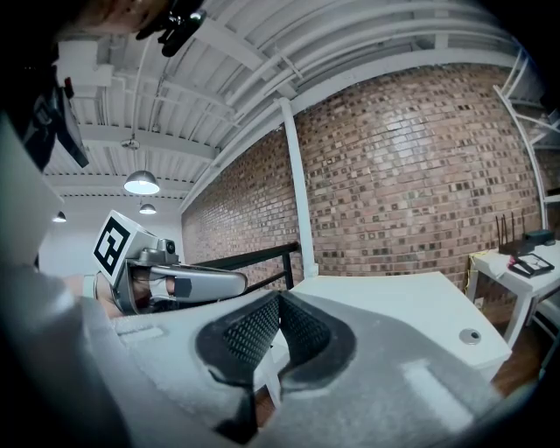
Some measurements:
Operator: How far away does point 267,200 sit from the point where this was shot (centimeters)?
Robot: Around 150.1 cm.
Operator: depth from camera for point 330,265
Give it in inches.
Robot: Depth: 41.4 in.
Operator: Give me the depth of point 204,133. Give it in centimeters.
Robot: 185.6 cm, roughly.
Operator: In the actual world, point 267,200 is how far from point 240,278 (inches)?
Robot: 55.7 in or so.
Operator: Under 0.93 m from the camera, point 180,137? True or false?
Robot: False
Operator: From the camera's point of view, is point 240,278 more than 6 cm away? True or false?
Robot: True
